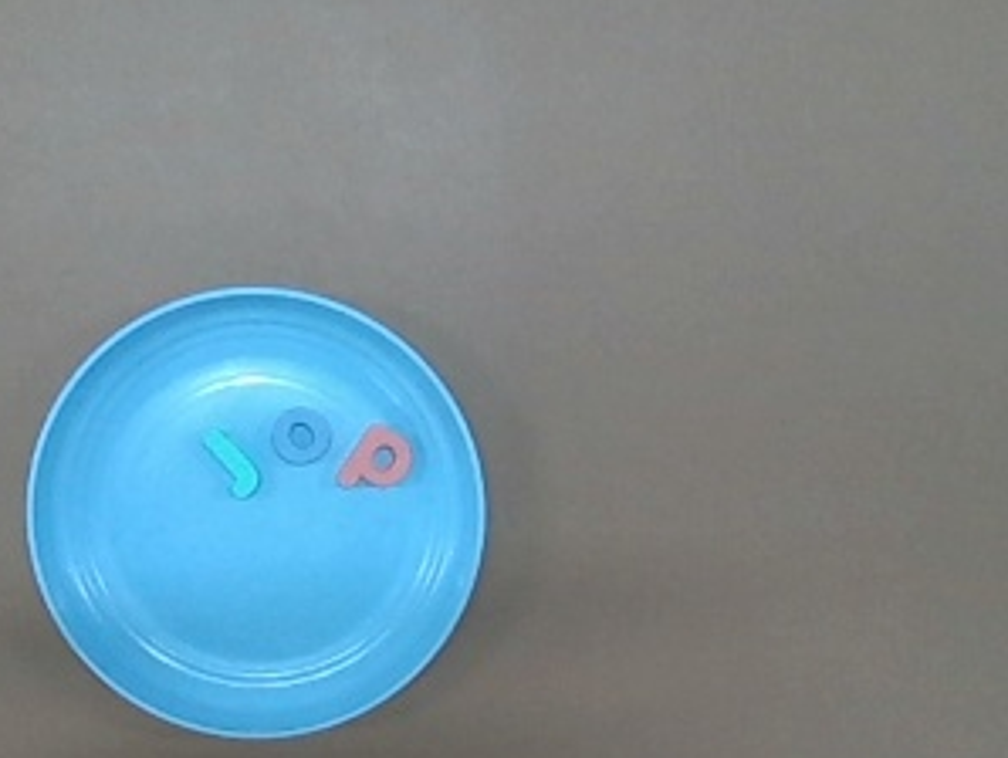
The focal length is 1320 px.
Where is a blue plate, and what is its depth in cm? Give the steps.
Pixel: (258, 516)
Edge pixels: (28, 512), (485, 512)
Apparent size = 485 - 28 = 457 px
Physical size ≈ 19.7 cm
Distance from the camera = focal length * physical size / apparent size = 1320 * 19.7 / 457 = 56.9 cm
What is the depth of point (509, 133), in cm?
57.4
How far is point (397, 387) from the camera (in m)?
0.576
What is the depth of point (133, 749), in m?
0.603
